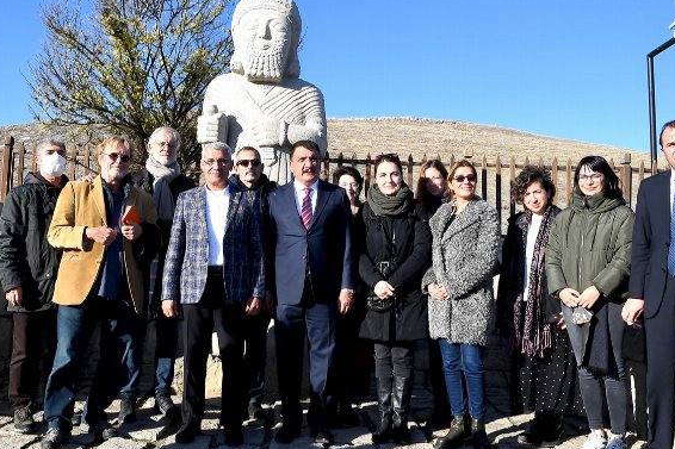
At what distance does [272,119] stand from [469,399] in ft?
9.13

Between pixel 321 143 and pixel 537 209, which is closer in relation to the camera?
pixel 537 209

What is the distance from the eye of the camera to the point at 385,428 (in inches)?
166

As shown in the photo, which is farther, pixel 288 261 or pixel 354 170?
pixel 354 170

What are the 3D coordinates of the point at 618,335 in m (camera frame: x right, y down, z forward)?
(1.57, 0.62, 4.04)

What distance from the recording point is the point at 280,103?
594 cm

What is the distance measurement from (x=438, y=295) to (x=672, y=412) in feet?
4.41

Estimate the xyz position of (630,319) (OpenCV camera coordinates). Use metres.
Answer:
(1.56, 0.51, 3.85)

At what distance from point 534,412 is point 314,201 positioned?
1.95m

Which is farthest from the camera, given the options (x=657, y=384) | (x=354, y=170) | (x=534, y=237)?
(x=354, y=170)

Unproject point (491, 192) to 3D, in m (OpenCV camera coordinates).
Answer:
(3.69, -0.78, 17.03)

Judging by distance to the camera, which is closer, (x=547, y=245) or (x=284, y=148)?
(x=547, y=245)

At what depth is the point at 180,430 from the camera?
405cm

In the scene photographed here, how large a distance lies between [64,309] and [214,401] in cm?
148

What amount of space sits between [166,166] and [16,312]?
4.64ft

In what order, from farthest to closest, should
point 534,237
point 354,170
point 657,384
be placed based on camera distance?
1. point 354,170
2. point 534,237
3. point 657,384

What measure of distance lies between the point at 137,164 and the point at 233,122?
9286 mm

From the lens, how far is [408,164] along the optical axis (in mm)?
9453

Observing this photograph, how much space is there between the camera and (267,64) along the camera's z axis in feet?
19.3

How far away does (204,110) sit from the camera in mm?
5736

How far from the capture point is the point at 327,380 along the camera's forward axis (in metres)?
4.20

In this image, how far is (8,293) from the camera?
415cm

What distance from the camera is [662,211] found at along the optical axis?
12.6 feet
